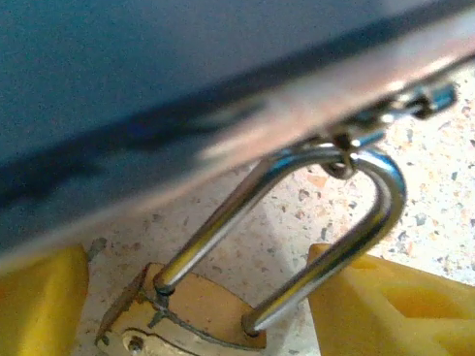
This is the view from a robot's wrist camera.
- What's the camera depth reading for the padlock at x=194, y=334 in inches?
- about 2.9 inches
